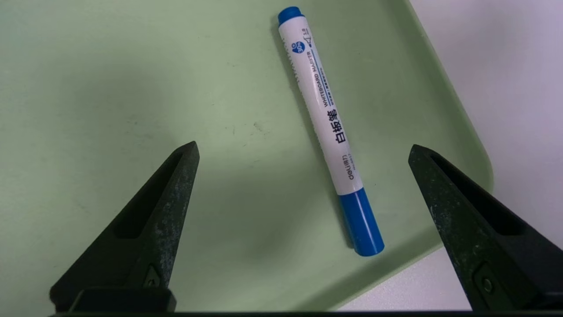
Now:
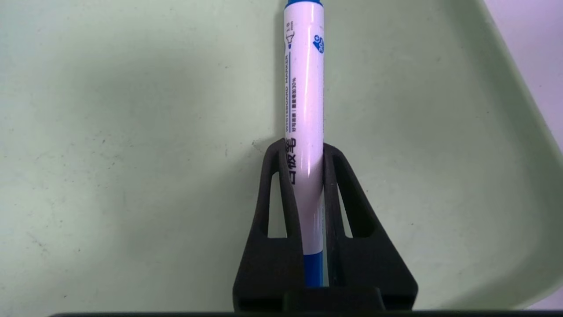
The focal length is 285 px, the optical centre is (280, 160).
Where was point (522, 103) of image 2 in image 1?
[448, 94]
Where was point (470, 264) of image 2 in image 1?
[417, 214]
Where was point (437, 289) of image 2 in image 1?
[394, 233]
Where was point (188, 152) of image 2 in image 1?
[204, 131]
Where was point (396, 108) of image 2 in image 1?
[360, 98]
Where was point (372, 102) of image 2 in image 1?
[343, 94]
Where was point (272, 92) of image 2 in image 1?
[269, 85]
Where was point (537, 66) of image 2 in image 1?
[458, 69]
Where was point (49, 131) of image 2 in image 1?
[90, 115]
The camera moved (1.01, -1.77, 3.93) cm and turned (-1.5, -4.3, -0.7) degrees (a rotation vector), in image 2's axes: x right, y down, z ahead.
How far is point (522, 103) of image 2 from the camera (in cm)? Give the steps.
Match in image 1: (448, 94)
Lens distortion: small
Without the rotation = (448, 94) rotated by (1.5, 4.3, 0.7) degrees = (480, 85)
Parallax in x = 480 - 522 = -42 px
Pixels from centre = 480 - 280 = 200 px
Depth = (focal length × move right - pixels from centre × move ahead) / parallax = (285 × 1.01 - 200 × 3.93) / (-42) = (287.85 - 786) / (-42) = -498.15 / (-42) = 11.9 cm
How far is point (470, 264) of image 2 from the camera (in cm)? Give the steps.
Match in image 1: (417, 214)
Lens distortion: small
Without the rotation = (417, 214) rotated by (1.5, 4.3, 0.7) degrees = (443, 210)
Parallax in y = 210 - 264 = -54 px
Pixels from centre = 210 - 160 = 50 px
Depth = (focal length × move down - pixels from centre × move ahead) / parallax = (285 × (-1.77) - 50 × 3.93) / (-54) = (-504.45 - 196.5) / (-54) = -700.95 / (-54) = 13.0 cm
